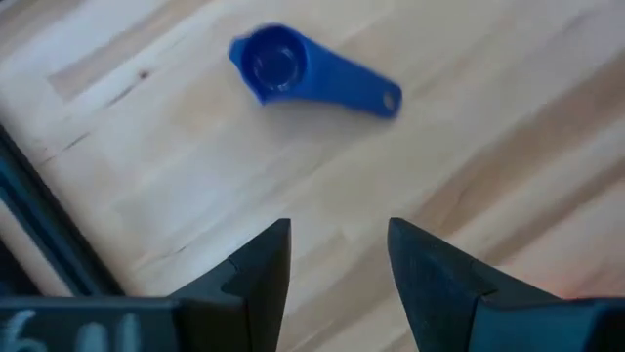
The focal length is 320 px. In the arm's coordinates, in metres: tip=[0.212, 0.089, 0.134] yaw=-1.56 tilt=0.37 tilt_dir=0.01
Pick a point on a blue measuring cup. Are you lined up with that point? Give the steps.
Blue measuring cup: pixel (312, 75)
Going straight down, the gripper lands at: (327, 206)
Error right in the picture: about -0.012 m
Error up in the picture: about 0.097 m
Picture right, in the arm's axes = (cos(yaw), sin(yaw)) = (cos(-1.56), sin(-1.56)) = (0.011, -1.000)
Picture up, in the arm's axes = (-sin(yaw), cos(yaw)) = (1.000, 0.011)
Move = error right * picture right + error up * picture up = -0.012 * (0.011, -1.000) + 0.097 * (1.000, 0.011) = (0.097, 0.013) m
Goal = tip + move = (0.212, 0.089) + (0.097, 0.013) = (0.309, 0.102) m
Length of the move = sqrt(0.097^2 + 0.013^2) = 0.098 m
Lined up (within 0.02 m)? 0.098 >= 0.02, so no
